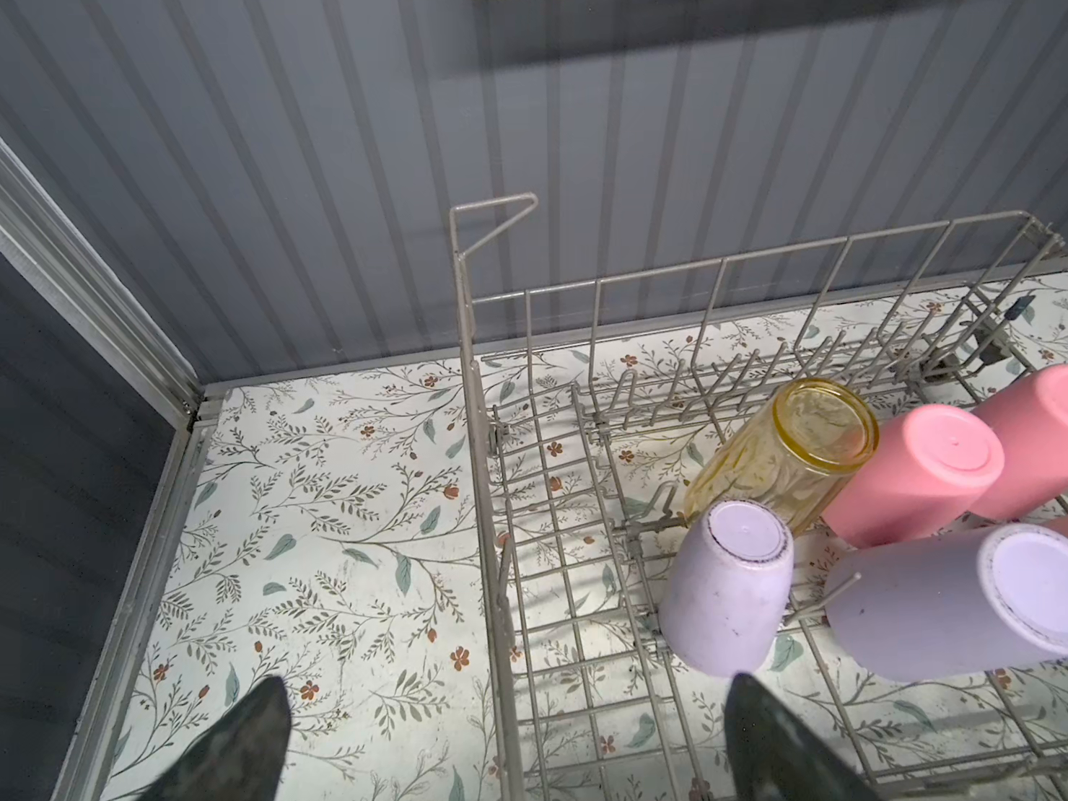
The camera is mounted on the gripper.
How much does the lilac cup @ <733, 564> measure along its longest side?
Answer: 11.8 cm
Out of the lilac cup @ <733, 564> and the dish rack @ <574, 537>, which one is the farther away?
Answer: the dish rack
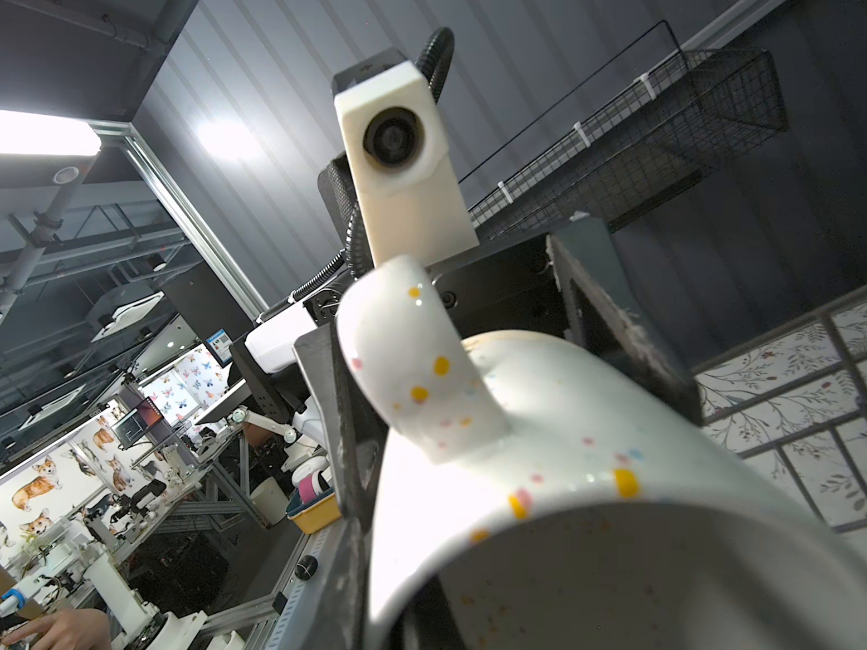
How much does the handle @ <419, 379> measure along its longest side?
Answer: 3.3 cm
